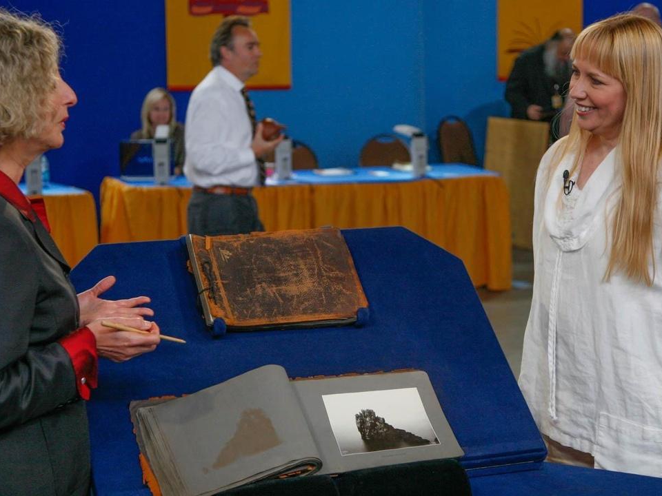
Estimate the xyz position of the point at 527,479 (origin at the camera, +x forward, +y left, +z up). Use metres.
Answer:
(1.53, -0.31, -0.36)

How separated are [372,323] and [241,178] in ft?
8.62

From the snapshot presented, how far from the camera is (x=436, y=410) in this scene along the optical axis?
1.58 metres

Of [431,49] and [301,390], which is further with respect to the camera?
[431,49]

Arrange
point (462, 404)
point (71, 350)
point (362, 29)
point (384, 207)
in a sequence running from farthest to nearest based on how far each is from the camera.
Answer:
point (362, 29) > point (384, 207) > point (462, 404) > point (71, 350)

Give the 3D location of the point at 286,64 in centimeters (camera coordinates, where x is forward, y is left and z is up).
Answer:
(697, 32, 132)

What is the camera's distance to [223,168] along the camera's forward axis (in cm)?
421

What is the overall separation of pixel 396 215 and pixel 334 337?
3.79 m

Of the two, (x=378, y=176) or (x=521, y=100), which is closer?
(x=378, y=176)

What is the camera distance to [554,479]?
1.52m

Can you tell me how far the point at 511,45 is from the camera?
7.90m

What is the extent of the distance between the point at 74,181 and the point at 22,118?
542 cm

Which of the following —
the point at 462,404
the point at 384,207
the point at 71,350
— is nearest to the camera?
the point at 71,350

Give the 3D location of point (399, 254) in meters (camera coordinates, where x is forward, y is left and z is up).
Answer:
(1.85, -0.13, -0.01)

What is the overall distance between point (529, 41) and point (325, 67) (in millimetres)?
1911

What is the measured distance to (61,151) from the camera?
21.1ft

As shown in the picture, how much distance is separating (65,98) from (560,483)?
94 cm

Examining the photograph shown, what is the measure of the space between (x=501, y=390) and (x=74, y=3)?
5.43m

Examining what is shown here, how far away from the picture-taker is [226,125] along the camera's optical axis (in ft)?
13.9

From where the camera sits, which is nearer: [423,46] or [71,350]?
[71,350]

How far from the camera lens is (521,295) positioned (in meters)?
5.72

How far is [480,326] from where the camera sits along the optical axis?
5.81ft

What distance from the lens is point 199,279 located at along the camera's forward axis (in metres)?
1.70
